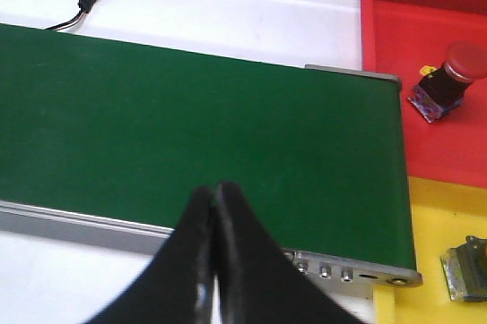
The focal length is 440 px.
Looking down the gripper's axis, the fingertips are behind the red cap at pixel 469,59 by 0.246 meters.
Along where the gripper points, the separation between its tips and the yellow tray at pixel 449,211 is 0.209 meters.
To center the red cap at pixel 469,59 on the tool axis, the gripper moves 0.207 meters to the right and 0.025 meters down.
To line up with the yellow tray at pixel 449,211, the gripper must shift right.
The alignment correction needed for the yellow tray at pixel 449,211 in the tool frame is 0.194 meters to the right and 0.145 meters down.
